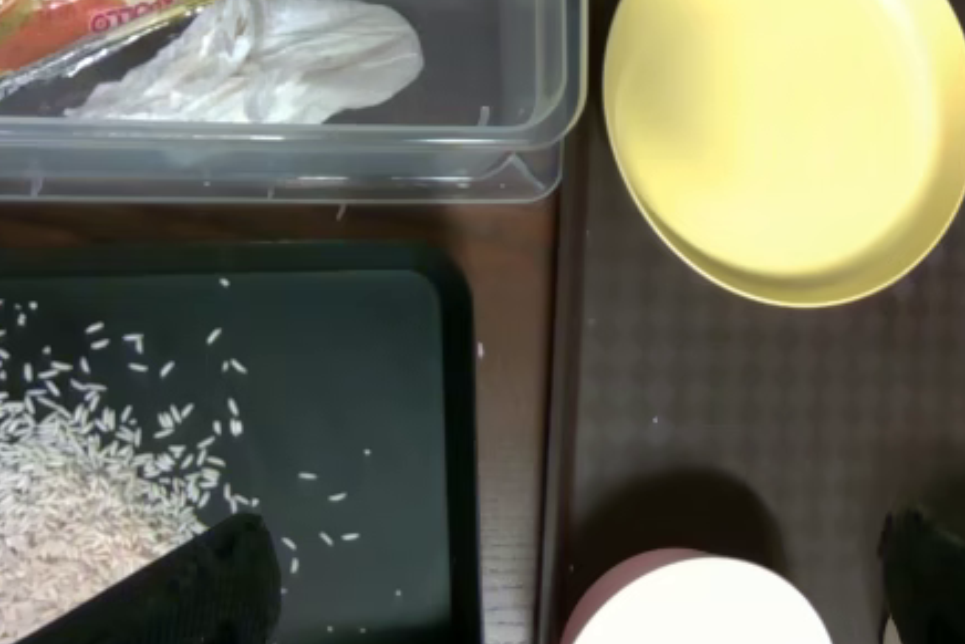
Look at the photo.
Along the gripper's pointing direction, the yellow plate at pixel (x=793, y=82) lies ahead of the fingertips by 28 centimeters.
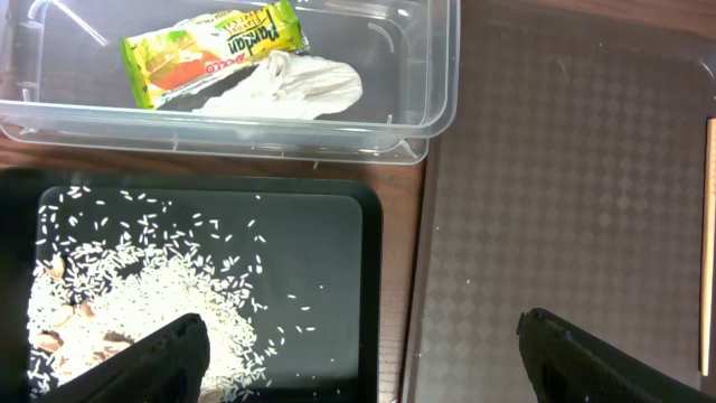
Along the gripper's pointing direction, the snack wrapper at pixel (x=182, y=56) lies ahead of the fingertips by 22 centimeters.
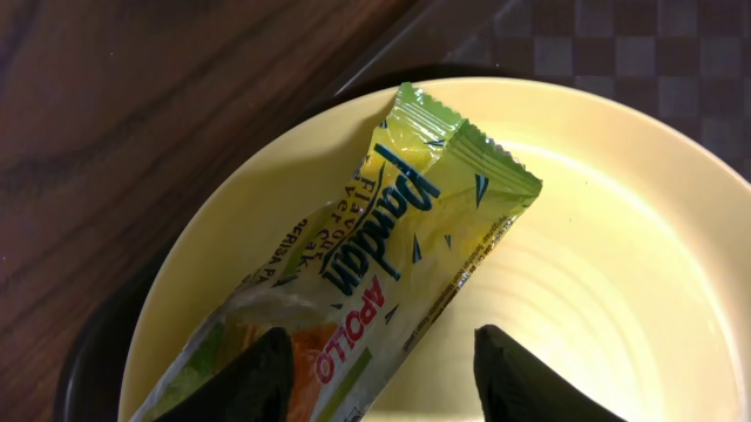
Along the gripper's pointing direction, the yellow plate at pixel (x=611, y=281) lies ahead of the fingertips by 2 centimeters.
